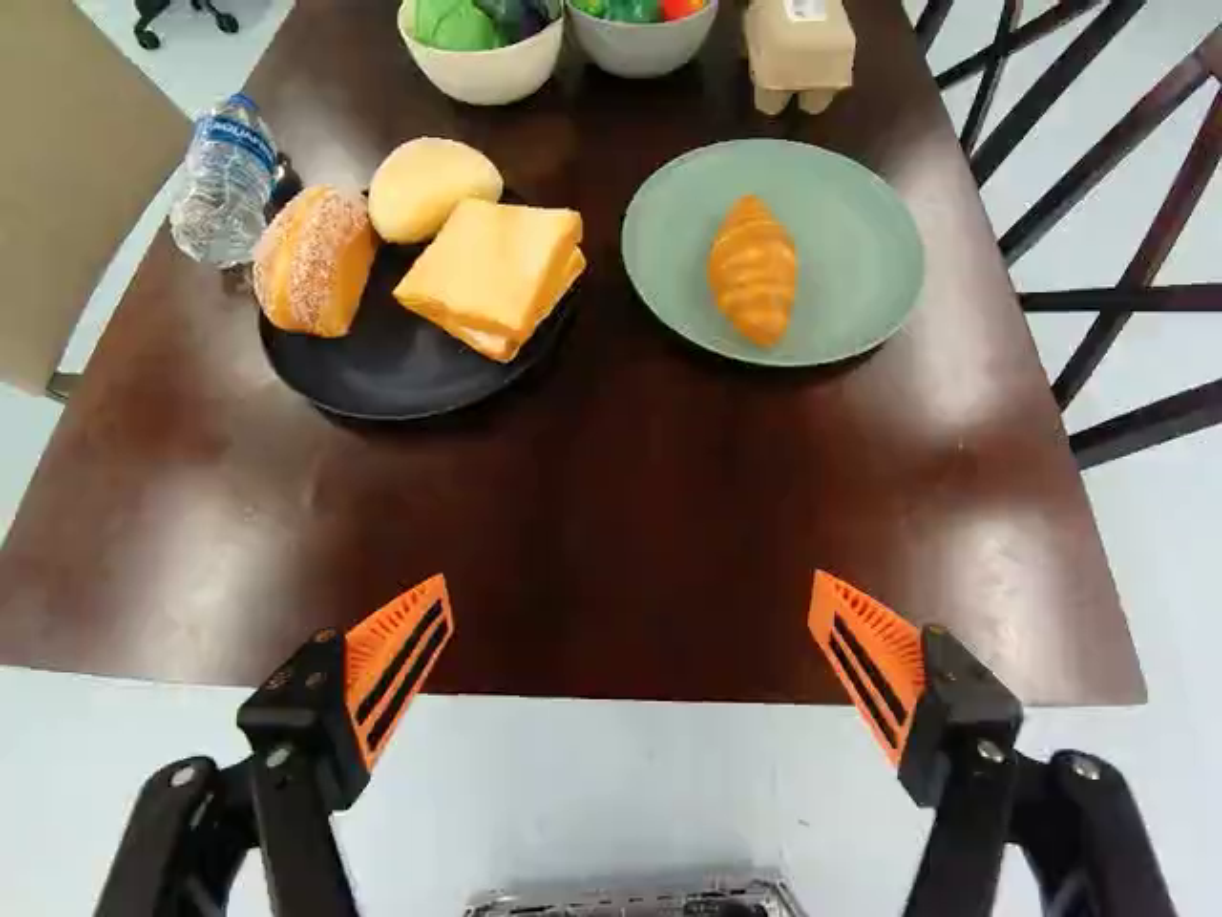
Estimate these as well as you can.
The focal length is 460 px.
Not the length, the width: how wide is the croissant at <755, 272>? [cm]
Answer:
6.5
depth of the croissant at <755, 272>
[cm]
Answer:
34.3
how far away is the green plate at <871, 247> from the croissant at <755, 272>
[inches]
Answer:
5.3
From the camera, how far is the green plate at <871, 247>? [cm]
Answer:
39.3
